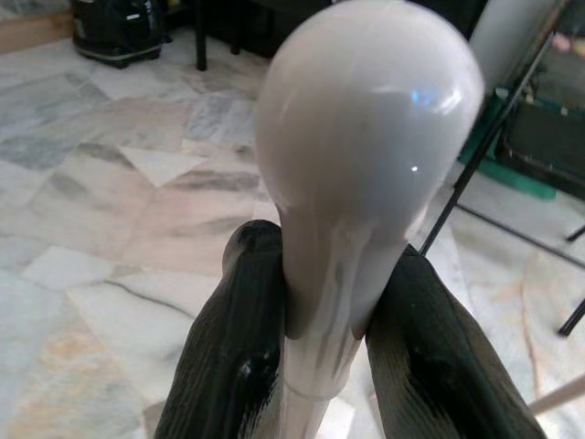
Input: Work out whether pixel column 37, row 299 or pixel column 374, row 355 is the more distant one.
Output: pixel column 37, row 299
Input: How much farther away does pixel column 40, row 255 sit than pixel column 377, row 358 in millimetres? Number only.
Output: 821
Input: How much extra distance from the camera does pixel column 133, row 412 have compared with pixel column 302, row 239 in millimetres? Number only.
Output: 650
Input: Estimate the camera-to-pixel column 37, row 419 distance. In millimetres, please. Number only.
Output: 687
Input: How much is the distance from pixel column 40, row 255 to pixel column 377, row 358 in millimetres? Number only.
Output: 1044
